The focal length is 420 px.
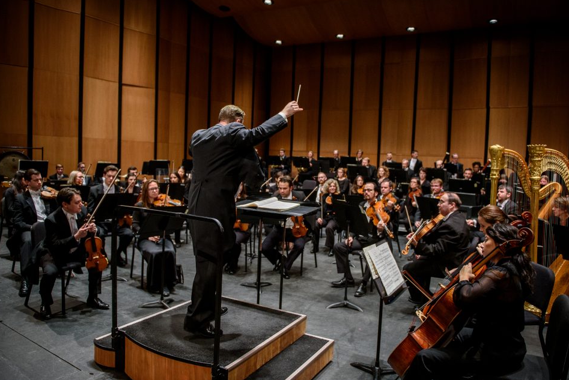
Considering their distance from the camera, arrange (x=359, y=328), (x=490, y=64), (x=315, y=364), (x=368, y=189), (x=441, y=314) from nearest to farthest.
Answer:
(x=441, y=314) < (x=315, y=364) < (x=359, y=328) < (x=368, y=189) < (x=490, y=64)

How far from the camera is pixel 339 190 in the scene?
314 inches

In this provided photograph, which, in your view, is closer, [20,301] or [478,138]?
[20,301]

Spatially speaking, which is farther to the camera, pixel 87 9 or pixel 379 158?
pixel 379 158

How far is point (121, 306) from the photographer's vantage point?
4422 millimetres

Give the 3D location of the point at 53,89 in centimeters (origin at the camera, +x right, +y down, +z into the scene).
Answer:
(-543, -236, 993)

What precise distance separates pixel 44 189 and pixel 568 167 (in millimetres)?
6810

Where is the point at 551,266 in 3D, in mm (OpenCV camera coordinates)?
(2763, 794, 4281)

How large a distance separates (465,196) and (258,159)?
5542 millimetres

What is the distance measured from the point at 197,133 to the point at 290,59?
13424 mm

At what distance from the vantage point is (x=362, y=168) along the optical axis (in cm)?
1032

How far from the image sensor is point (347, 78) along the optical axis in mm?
14593

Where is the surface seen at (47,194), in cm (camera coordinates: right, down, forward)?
(-343, 7, 610)

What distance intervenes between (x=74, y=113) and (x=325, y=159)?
22.6 ft

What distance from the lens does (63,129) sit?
33.4ft

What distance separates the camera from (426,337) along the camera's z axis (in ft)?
8.53

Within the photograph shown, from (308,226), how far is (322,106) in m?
10.1

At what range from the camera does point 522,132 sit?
12.1 meters

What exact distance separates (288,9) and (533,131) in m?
8.17

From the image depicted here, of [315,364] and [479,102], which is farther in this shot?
[479,102]

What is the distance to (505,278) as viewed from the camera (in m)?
2.34

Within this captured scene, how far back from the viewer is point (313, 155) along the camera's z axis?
1492 centimetres

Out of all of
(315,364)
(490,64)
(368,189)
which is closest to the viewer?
(315,364)
